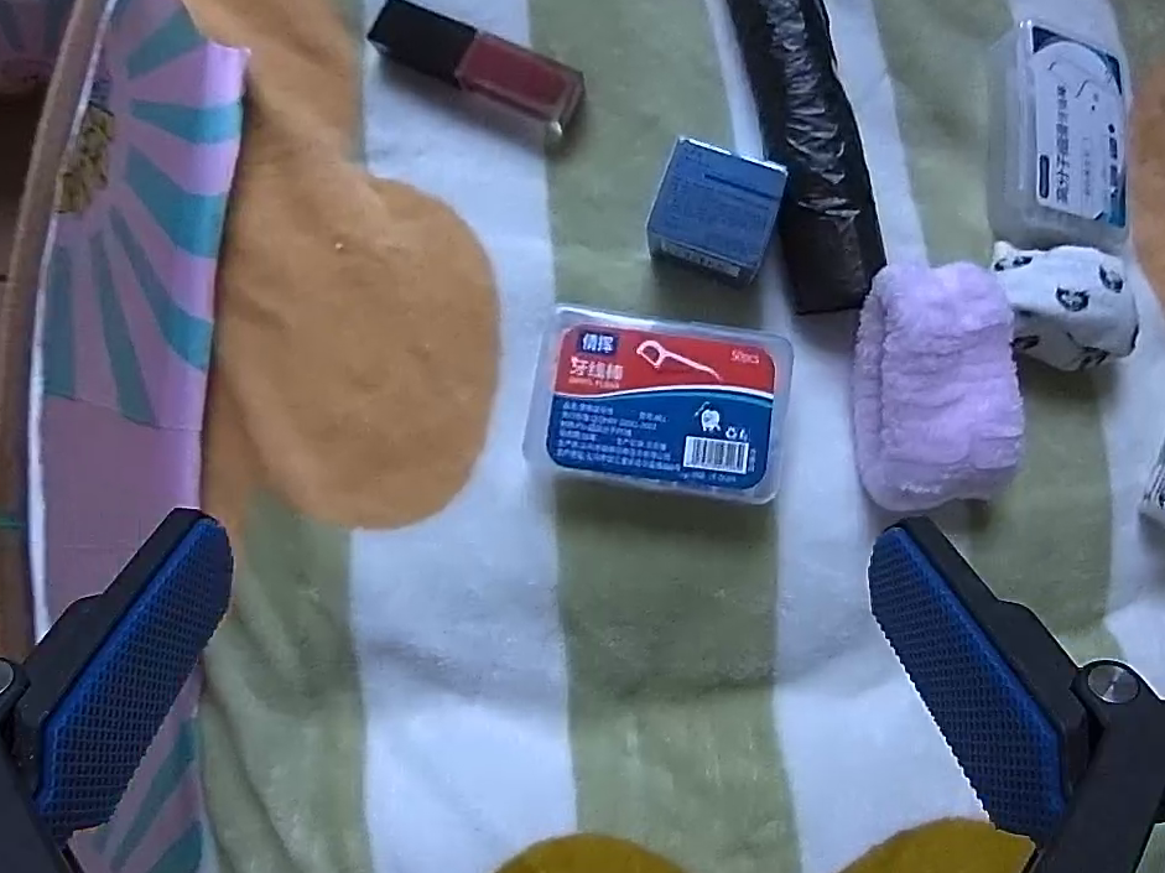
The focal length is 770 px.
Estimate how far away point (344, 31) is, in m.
0.27
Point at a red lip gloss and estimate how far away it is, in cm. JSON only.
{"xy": [479, 73], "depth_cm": 25.5}
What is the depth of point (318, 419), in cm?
26.1
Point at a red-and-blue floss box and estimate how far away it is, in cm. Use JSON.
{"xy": [664, 401], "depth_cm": 22.4}
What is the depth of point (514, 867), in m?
0.22
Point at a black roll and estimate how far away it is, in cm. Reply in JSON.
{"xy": [801, 120], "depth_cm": 24.4}
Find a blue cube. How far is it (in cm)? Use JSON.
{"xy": [713, 207], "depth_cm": 23.2}
